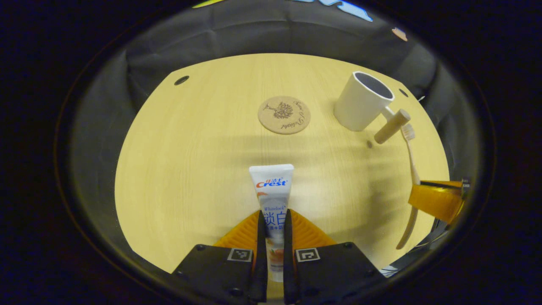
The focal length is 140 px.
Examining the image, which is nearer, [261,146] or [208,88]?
[261,146]

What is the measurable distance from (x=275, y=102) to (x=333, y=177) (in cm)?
17.7

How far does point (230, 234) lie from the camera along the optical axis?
0.291 ft

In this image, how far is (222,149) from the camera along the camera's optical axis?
0.195m

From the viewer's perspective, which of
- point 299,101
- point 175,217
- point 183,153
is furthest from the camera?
point 299,101

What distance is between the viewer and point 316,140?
208 mm

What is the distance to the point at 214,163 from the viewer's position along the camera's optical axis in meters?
0.186

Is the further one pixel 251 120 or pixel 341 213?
pixel 251 120

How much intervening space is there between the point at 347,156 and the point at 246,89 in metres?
0.242

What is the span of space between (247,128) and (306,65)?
0.300m

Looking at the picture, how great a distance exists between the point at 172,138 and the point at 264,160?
178 mm

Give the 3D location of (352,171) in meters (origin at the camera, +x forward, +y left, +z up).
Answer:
(0.190, -0.130, -0.030)

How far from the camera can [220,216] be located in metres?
0.158

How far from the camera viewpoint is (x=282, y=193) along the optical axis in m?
0.125

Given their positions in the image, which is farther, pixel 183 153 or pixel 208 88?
pixel 208 88

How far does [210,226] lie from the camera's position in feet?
0.495

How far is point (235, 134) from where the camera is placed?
0.672 feet

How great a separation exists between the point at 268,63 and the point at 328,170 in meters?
0.352

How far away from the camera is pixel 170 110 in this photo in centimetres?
23.2

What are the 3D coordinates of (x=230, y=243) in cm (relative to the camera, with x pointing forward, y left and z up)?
(7.7, 3.0, -7.4)

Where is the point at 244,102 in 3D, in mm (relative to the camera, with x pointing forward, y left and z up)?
(232, 51, 111)

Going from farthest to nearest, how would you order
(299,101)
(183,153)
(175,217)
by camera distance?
(299,101) > (183,153) > (175,217)

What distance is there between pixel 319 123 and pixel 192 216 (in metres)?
0.267
